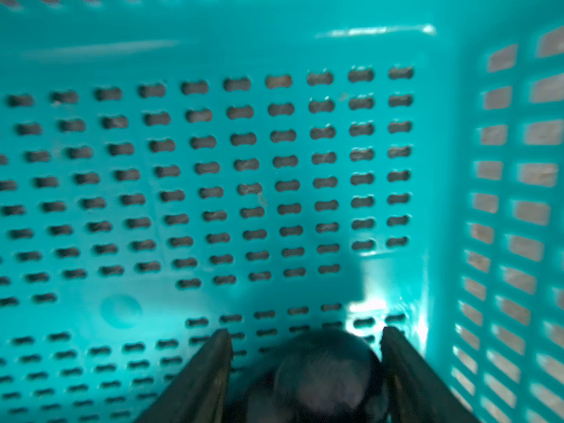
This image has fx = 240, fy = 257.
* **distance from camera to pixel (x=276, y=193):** 3.8 inches
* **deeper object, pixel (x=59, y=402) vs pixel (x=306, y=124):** pixel (x=59, y=402)
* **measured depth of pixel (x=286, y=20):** 3.2 inches
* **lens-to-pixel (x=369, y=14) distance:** 3.0 inches
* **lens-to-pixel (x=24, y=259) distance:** 4.2 inches
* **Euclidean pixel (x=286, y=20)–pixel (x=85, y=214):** 4.0 inches
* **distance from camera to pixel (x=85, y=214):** 3.9 inches
